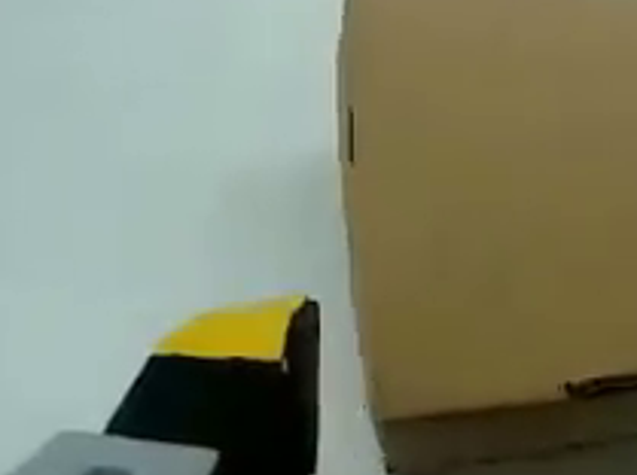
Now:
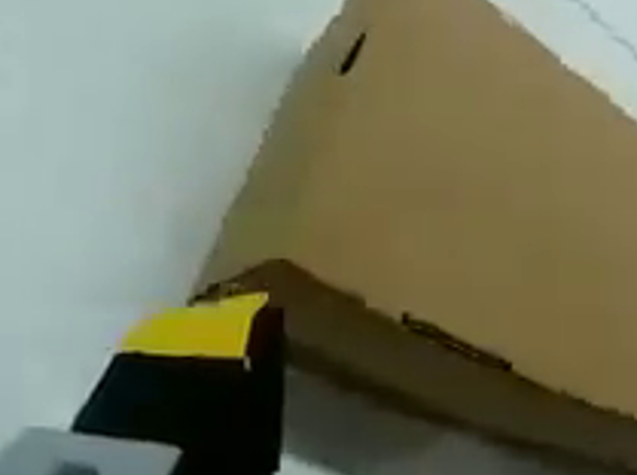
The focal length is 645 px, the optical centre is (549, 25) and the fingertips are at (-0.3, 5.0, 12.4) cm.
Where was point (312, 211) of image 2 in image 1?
[396, 337]
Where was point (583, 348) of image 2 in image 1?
out of view
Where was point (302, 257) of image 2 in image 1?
[410, 400]
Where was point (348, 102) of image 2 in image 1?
[370, 191]
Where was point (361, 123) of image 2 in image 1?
[396, 203]
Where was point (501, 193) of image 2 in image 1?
[597, 168]
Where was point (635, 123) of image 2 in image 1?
out of view
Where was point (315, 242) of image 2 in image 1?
[417, 370]
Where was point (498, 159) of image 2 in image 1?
[572, 134]
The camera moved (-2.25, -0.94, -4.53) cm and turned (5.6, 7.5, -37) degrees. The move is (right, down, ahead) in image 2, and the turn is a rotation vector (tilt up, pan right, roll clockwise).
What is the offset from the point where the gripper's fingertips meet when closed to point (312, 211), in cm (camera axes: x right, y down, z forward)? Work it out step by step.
Same point in image 1: (396, 337)
Lens distortion: noticeable, but triangulation still works here
With the camera's turn undone = (396, 337) rotated by (-5.6, -7.5, 37) degrees = (101, 233)
Disparity in x = 101 - 312 = -211 px
Pixels from centre = 101 - 549 = -448 px
Depth = (focal length × move right - pixels from centre × move ahead) / disparity = (645 × (-2.25) - (-448) × (-4.53)) / (-211) = (-1451.25 - 2029.44) / (-211) = -3480.69 / (-211) = 16.5 cm
Right of the camera ≈ -6.6 cm
Down from the camera ≈ 5.2 cm
From the fingertips = (right, down, depth) - fingertips = (-6.6, 5.2, 16.5) - (-0.3, 5.0, 12.4) = (-6.3, 0.2, 4.1) cm
Would closing now pinch that exact spot? no
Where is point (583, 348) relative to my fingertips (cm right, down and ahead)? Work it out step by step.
Same point in image 1: out of view, so can't triangulate
Estimated depth ≈ 20.0 cm
Right of the camera ≈ 1.2 cm
Down from the camera ≈ 11.0 cm
From the fingertips = (right, down, depth) - fingertips = (1.2, 11.0, 20.0) - (-0.3, 5.0, 12.4) = (1.5, 6.0, 7.6) cm
Would closing now pinch that exact spot? no
